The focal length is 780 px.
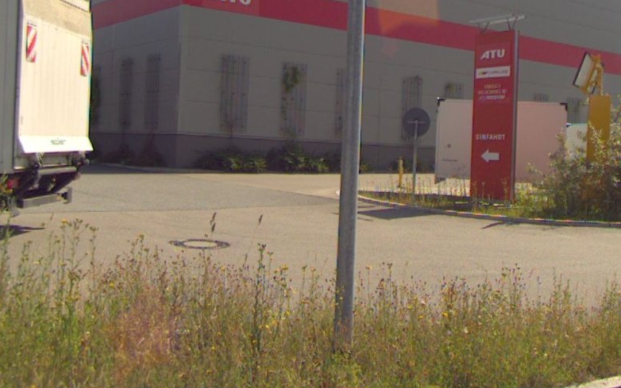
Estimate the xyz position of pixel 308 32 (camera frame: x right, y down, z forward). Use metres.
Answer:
(-0.06, -5.65, 28.16)

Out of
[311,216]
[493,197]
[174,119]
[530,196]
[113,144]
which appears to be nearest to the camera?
[311,216]

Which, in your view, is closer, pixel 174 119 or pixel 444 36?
pixel 174 119

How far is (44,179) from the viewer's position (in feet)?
33.1

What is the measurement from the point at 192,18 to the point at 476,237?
54.2 ft

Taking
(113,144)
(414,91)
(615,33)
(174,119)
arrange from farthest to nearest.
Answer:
(615,33) → (414,91) → (113,144) → (174,119)

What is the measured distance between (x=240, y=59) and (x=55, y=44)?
17.1 metres

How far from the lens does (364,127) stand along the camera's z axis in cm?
2993

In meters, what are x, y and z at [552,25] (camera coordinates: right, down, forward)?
(11.34, -7.58, 36.17)

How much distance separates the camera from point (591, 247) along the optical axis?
1094 cm

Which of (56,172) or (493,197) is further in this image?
(493,197)

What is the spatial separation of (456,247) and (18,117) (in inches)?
224

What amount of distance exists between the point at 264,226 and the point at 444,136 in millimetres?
8804

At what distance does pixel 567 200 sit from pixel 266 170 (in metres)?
12.0

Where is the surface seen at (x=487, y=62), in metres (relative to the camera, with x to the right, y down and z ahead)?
(3.76, -2.70, 16.46)

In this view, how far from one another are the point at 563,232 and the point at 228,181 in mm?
9361

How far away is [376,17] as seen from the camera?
29.9m

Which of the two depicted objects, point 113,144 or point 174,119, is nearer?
point 174,119

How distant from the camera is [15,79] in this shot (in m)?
8.89

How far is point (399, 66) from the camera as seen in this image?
30.8 metres

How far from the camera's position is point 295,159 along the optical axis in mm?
27034

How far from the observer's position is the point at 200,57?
1012 inches

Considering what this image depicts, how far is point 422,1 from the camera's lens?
31.3 metres
